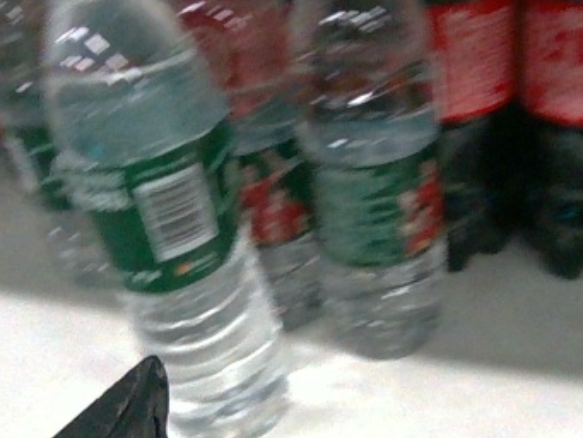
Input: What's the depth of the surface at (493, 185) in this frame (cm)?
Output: Estimated at 36.2 centimeters.
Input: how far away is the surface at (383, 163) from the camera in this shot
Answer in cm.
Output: The camera is 28.2 centimeters from the surface at (383, 163).
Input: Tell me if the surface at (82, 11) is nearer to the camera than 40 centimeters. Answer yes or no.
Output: Yes.
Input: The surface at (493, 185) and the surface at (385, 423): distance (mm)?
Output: Around 139 millimeters, point to point.
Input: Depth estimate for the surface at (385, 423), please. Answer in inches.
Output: The camera is 12.4 inches from the surface at (385, 423).
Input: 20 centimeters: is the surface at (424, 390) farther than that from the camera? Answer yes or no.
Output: Yes.
